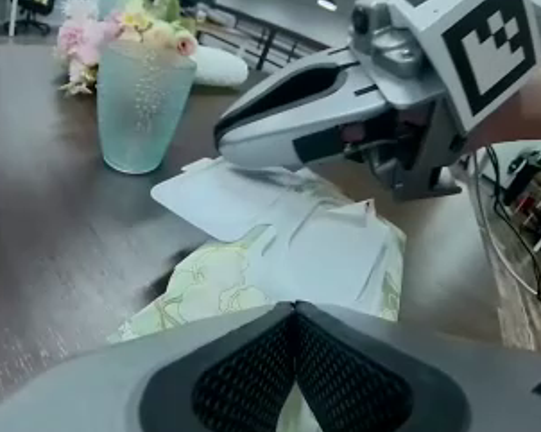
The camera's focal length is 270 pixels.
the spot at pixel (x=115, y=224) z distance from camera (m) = 0.173
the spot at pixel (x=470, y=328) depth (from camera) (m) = 0.216
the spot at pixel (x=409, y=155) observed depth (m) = 0.151
